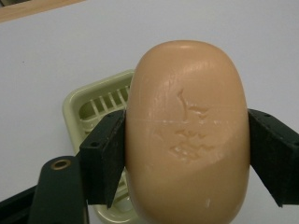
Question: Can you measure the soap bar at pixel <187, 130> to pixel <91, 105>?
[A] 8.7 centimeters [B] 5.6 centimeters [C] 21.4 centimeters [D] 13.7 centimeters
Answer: D

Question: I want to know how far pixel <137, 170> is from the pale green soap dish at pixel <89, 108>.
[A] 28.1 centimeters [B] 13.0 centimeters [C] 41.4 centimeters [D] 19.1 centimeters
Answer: B

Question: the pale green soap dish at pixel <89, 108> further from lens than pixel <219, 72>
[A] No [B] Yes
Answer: B

